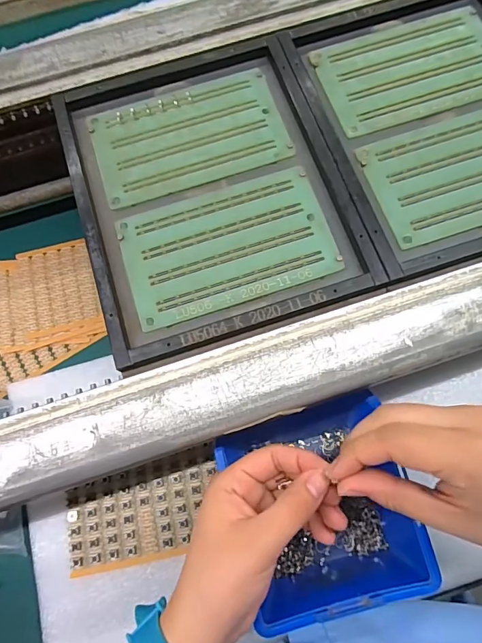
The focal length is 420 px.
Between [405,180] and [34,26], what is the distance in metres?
0.428

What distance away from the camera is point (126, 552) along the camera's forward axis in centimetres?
31.7

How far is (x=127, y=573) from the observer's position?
316 mm

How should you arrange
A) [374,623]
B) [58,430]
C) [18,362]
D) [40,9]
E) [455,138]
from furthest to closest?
[40,9] > [18,362] > [455,138] > [374,623] > [58,430]

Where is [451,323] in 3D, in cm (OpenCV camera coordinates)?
(12.9, 0.1, 25.5)

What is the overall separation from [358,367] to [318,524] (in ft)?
0.306

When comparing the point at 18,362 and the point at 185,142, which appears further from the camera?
the point at 18,362

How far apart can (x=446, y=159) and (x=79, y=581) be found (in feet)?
1.359

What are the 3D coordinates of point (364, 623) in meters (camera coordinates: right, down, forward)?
(0.081, 0.199, 0.274)

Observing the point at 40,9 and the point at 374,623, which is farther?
the point at 40,9

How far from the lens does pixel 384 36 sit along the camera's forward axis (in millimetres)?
330

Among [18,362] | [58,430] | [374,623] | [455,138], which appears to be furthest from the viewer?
[18,362]

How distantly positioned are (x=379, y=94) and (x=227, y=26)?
0.132 metres

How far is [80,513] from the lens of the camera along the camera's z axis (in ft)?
1.070

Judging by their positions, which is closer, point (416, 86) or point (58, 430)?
point (58, 430)

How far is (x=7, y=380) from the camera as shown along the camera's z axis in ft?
1.219

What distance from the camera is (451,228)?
281 mm

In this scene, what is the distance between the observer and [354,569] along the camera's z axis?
30.5 cm

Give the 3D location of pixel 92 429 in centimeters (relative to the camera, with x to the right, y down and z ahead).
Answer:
(-8.7, 6.3, 24.4)

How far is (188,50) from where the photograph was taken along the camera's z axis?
0.328 metres

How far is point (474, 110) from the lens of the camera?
308mm

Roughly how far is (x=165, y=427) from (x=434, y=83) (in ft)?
1.045

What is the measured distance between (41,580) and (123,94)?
377 mm
